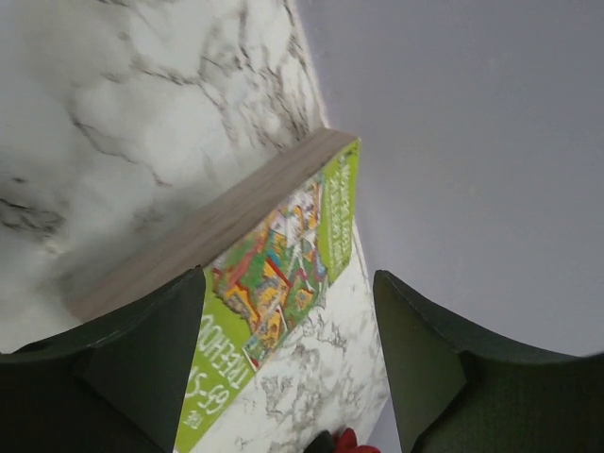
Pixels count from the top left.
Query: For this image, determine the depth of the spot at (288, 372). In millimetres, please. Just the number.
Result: 366
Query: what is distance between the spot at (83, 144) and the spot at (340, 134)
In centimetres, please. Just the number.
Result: 16.7
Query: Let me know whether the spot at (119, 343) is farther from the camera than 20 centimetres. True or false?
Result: false
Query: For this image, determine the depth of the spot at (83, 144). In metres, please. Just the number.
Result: 0.139
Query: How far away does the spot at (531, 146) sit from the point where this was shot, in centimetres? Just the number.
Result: 20.4
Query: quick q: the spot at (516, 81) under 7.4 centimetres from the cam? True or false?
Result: false
